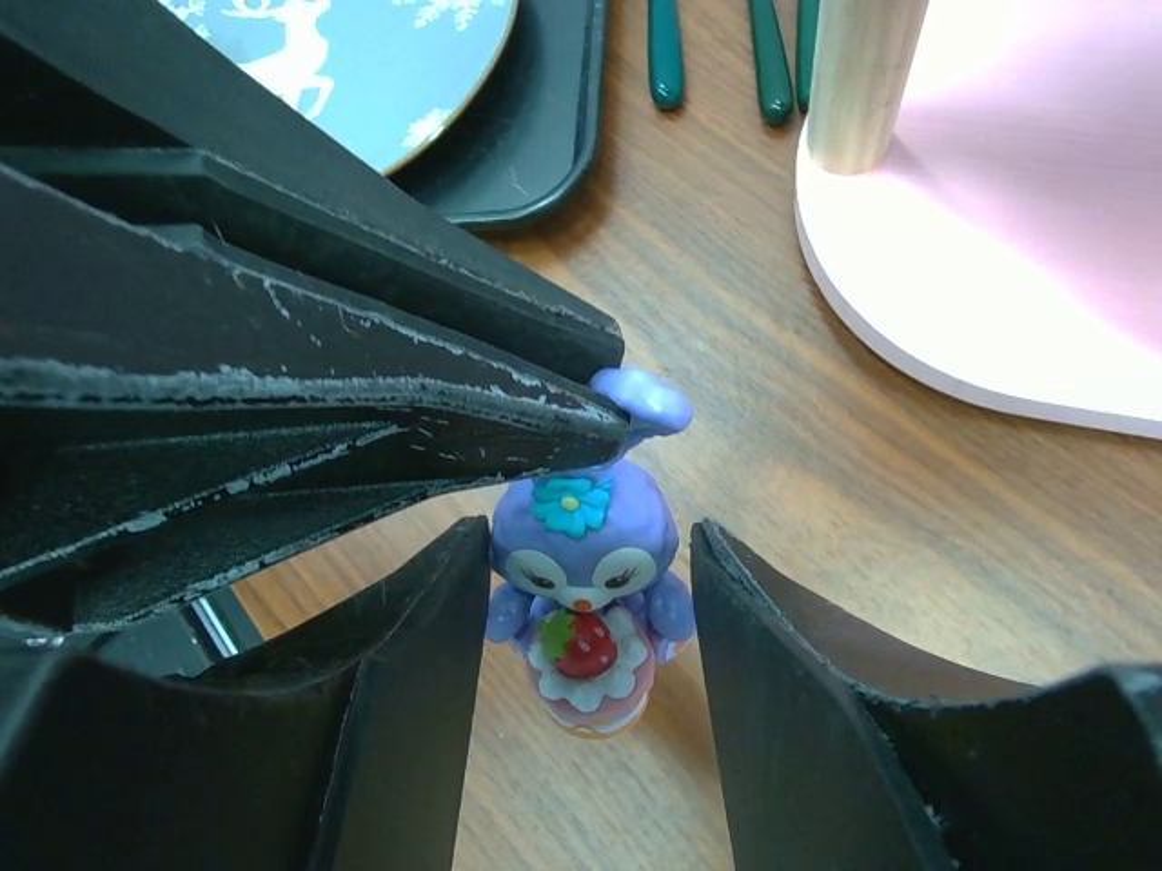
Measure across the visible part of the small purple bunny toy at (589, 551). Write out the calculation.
Real size: about 3.5 cm
Endpoints: (492, 551), (676, 551)
Size in the image = 676 - 492 = 184 px
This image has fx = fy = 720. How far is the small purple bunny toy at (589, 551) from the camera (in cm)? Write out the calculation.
Depth = focal length * real size / size in the image = 720 * 3.5 / 184 = 13.7 cm
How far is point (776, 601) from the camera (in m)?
0.097
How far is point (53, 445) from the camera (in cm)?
7.4
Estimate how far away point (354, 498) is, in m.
0.101
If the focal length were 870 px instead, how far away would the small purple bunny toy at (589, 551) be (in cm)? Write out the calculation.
Depth = focal length * real size / size in the image = 870 * 3.5 / 184 = 16.5 cm
